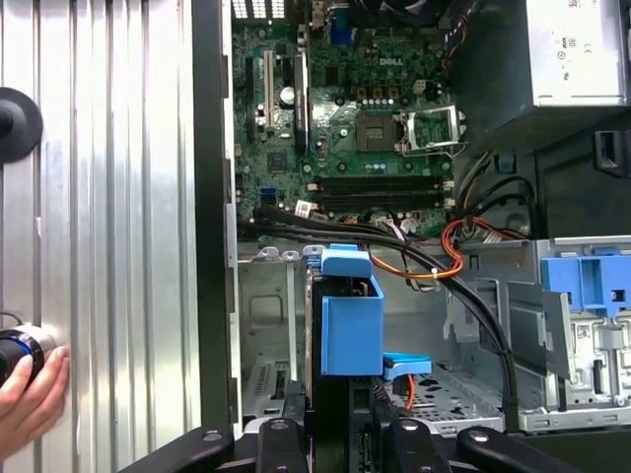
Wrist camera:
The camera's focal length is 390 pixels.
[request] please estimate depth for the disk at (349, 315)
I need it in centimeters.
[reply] About 12.7 centimeters
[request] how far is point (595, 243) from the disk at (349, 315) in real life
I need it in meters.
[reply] About 0.263 meters
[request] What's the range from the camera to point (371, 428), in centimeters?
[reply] About 12.8 centimeters
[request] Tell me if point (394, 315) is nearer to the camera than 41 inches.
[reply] Yes
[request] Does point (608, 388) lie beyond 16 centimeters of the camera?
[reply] Yes
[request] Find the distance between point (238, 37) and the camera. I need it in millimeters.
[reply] About 434 millimeters
